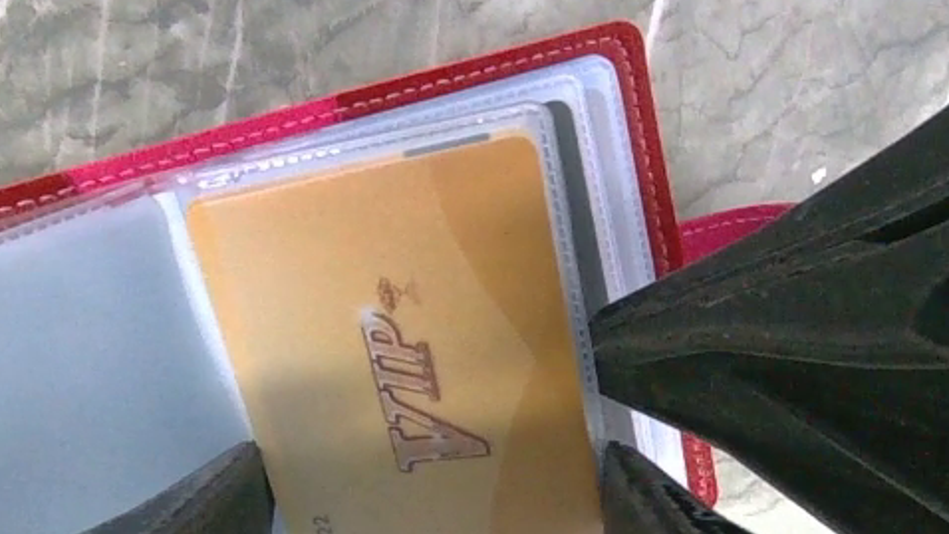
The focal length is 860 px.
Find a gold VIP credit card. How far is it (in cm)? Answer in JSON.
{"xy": [382, 267], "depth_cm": 13.1}
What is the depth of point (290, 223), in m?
0.13
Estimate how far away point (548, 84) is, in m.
0.15
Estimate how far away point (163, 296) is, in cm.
13.2
